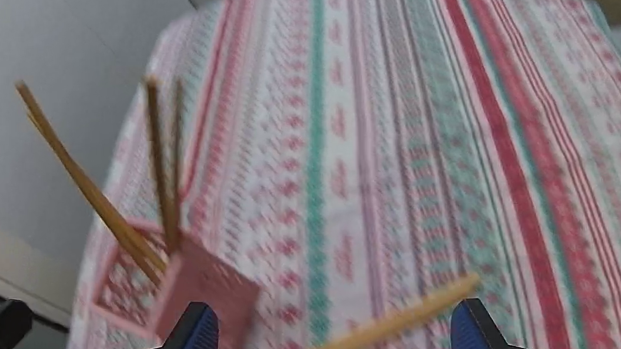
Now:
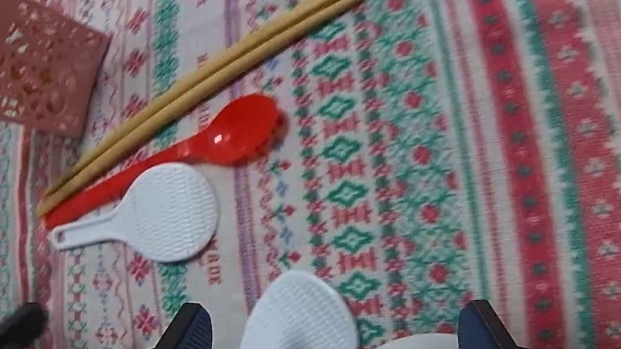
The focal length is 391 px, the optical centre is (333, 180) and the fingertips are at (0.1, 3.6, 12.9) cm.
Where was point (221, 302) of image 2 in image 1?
out of view
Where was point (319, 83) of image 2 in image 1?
out of view
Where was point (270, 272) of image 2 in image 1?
out of view
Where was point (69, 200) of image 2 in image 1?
out of view
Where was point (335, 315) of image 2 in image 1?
out of view
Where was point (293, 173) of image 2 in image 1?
out of view
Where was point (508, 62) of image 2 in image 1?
[561, 337]
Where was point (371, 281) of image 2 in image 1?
out of view
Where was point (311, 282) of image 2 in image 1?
out of view
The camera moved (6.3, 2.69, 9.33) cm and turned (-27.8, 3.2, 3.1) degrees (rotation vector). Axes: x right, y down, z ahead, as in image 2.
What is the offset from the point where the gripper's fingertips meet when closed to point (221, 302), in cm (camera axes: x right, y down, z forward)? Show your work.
Match in image 1: out of view, so can't triangulate
Estimated depth ≈ 15.2 cm
Right of the camera ≈ -4.6 cm
Down from the camera ≈ 5.1 cm
From the fingertips = (right, down, depth) - fingertips = (-4.6, 5.1, 15.2) - (0.1, 3.6, 12.9) = (-4.7, 1.5, 2.3) cm
Between the fingers? no
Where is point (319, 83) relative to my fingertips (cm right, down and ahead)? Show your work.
Match in image 1: out of view, so can't triangulate
Estimated depth ≈ 15.0 cm
Right of the camera = (x - centre x) × depth / focal length = (319 - 333) × 15.0 / 391 = -0.5 cm
Down from the camera = (y - centre y) × depth / focal length = (83 - 180) × 15.0 / 391 = -3.7 cm
From the fingertips = (right, down, depth) - fingertips = (-0.5, -3.7, 15.0) - (0.1, 3.6, 12.9) = (-0.6, -7.3, 2.1) cm
Between the fingers? no
